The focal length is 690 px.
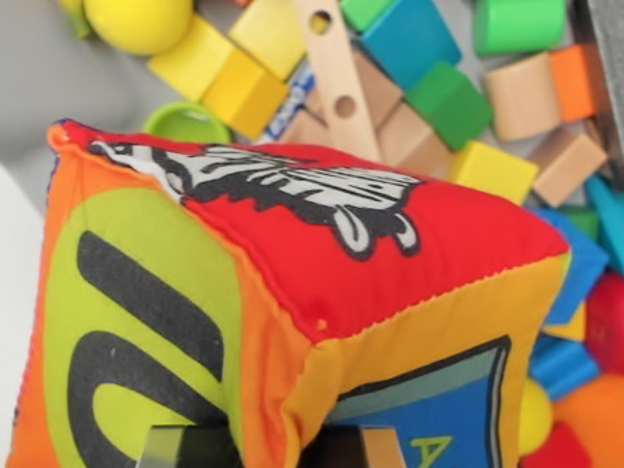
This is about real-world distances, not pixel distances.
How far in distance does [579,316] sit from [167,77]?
320 millimetres

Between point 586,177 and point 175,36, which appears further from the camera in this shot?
point 586,177

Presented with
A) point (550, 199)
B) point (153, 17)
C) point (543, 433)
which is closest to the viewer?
point (153, 17)

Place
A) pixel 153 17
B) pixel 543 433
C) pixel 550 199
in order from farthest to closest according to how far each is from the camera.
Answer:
pixel 543 433, pixel 550 199, pixel 153 17

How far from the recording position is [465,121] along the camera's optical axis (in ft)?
1.473

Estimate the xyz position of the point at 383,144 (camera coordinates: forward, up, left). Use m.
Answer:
(0.469, 0.060, -0.048)

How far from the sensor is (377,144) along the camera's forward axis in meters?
0.471

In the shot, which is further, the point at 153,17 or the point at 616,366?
the point at 616,366

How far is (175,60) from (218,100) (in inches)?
1.41

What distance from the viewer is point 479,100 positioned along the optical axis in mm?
445

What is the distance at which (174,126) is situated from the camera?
0.458 meters

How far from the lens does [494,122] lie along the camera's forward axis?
0.464m

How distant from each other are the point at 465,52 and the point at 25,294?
35.2 centimetres

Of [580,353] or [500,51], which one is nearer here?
[500,51]

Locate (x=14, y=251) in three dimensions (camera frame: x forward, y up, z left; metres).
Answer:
(0.489, -0.012, 0.210)

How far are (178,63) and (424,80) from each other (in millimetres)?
158

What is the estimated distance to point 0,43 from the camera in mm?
383

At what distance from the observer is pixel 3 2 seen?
1.282 feet

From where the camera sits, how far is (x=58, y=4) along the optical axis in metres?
0.422

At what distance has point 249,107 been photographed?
1.462 ft

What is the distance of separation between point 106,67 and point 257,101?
98mm

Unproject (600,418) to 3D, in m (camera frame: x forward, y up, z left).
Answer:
(0.500, -0.132, -0.207)

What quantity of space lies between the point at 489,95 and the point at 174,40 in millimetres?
202
